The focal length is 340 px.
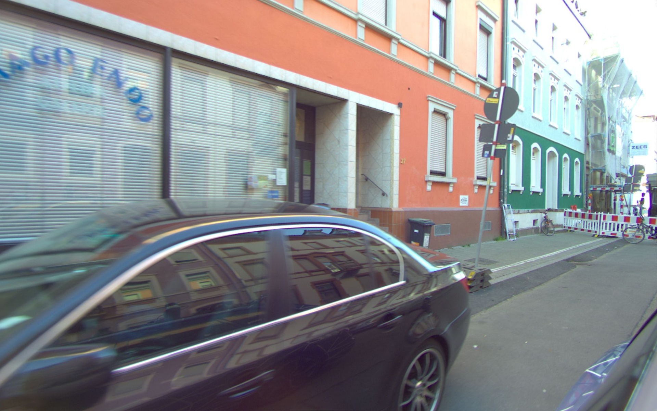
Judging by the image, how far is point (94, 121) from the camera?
4436mm

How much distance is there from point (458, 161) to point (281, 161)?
20.8 feet

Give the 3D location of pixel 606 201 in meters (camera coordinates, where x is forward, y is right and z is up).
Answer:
(24.40, 20.29, 0.02)

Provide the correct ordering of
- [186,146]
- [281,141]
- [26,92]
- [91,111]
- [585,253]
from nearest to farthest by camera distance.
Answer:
1. [26,92]
2. [91,111]
3. [186,146]
4. [281,141]
5. [585,253]

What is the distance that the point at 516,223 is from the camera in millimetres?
12508

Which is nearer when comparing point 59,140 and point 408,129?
point 59,140

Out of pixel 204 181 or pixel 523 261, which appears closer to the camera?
pixel 204 181

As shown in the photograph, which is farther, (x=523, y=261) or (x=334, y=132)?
(x=523, y=261)

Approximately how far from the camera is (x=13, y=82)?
3.92 metres

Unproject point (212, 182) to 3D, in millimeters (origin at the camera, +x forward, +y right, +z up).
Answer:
(5480, -1796, 301)

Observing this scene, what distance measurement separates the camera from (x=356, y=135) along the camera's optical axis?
7.42 m

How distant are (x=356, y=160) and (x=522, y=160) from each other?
9.83 metres

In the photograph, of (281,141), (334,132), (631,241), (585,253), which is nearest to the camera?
(281,141)

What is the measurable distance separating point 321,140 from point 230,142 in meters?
2.66

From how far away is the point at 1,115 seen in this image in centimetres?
385

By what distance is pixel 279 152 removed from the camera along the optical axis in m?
6.34

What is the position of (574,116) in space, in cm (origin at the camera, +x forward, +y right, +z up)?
(1874, 1382, 453)

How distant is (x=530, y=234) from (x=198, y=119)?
13.7 meters

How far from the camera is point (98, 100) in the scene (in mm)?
4466

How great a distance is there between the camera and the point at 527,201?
1426cm

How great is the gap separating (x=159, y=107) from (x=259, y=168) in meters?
1.83

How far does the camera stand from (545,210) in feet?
51.0

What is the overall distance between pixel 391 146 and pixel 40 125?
6.64 meters
